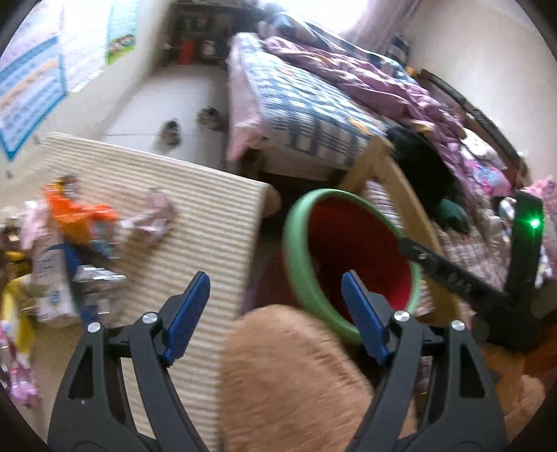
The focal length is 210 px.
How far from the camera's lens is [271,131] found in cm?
40.0

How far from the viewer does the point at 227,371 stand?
0.517ft

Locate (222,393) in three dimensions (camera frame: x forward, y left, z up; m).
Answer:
(0.148, 0.052, -0.166)

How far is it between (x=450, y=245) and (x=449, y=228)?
0.090m

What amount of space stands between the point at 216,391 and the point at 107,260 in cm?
19.2

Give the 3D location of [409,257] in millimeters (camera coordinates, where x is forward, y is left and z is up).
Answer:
(175, -127, -37)

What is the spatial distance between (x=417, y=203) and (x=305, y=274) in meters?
0.268

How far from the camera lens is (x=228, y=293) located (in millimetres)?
232

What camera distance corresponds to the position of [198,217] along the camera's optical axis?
27.4cm

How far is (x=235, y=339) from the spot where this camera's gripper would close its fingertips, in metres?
0.107

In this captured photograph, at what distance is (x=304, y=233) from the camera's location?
25.6 centimetres

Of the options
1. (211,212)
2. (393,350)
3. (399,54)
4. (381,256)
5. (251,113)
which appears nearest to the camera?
(393,350)

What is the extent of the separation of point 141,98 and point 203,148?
78.3 cm

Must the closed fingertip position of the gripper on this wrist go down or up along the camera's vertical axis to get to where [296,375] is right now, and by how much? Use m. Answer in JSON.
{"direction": "down", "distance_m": 0.099}

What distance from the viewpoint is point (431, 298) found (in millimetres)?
272

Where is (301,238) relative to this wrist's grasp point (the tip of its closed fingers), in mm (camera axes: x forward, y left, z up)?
(120, -29, 11)

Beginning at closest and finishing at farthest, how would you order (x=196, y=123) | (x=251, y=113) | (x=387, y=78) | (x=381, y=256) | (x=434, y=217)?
(x=381, y=256)
(x=251, y=113)
(x=434, y=217)
(x=196, y=123)
(x=387, y=78)

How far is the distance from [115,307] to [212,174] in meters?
0.241

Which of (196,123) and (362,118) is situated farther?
(196,123)

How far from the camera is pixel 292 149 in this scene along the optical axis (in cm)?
42.9

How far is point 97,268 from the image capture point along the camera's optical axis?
0.588 feet

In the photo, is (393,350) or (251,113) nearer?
(393,350)

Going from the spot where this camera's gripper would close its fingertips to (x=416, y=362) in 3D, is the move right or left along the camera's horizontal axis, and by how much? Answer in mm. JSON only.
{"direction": "right", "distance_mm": 46}

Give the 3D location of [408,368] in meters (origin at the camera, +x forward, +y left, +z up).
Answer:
(0.045, -0.041, -0.047)

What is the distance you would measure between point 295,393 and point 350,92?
1.027m

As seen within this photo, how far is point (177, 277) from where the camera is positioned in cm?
22.1

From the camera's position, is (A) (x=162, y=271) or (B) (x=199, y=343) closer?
(B) (x=199, y=343)
